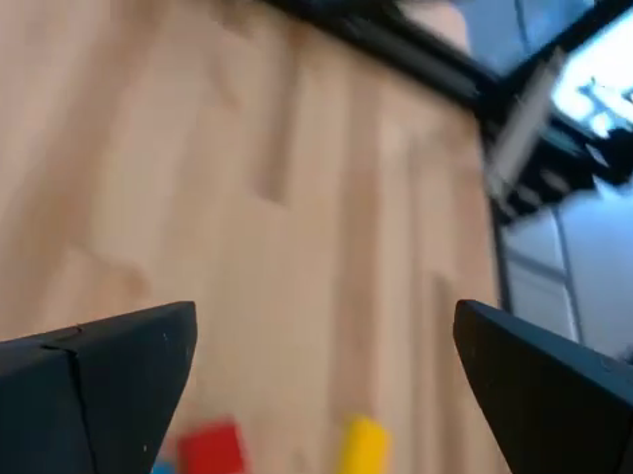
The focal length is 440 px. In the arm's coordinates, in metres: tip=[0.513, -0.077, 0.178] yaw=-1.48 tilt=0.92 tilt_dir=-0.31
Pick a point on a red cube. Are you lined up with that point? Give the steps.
Red cube: at (211, 450)
Where the gripper would land if it went straight down: (165, 402)
Error right in the image ~ 0.021 m
Error up in the image ~ -0.026 m
Image right, in the arm's axes = (cos(yaw), sin(yaw)) = (cos(-1.48), sin(-1.48)) = (0.091, -0.996)
Image up, in the arm's axes = (-sin(yaw), cos(yaw)) = (0.996, 0.091)
Move = error right * image right + error up * image up = 0.021 * (0.091, -0.996) + (-0.026) * (0.996, 0.091) = (-0.024, -0.023) m
New position = tip + move = (0.513, -0.077) + (-0.024, -0.023) = (0.489, -0.100) m
Length of the move = sqrt((-0.024)**2 + (-0.023)**2) = 0.033 m
Lined up (within 0.02 m)? 0.033 >= 0.02, so no
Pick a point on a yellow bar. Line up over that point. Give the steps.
Yellow bar: at (360, 447)
Where the gripper would land if it went straight down: (165, 402)
Error right in the image ~ 0.125 m
Error up in the image ~ -0.022 m
Image right, in the arm's axes = (cos(yaw), sin(yaw)) = (cos(-1.48), sin(-1.48)) = (0.091, -0.996)
Image up, in the arm's axes = (-sin(yaw), cos(yaw)) = (0.996, 0.091)
Move = error right * image right + error up * image up = 0.125 * (0.091, -0.996) + (-0.022) * (0.996, 0.091) = (-0.011, -0.127) m
New position = tip + move = (0.513, -0.077) + (-0.011, -0.127) = (0.502, -0.204) m
Length of the move = sqrt((-0.011)**2 + (-0.127)**2) = 0.127 m
Already lined up (within 0.02 m)? 0.127 >= 0.02, so no
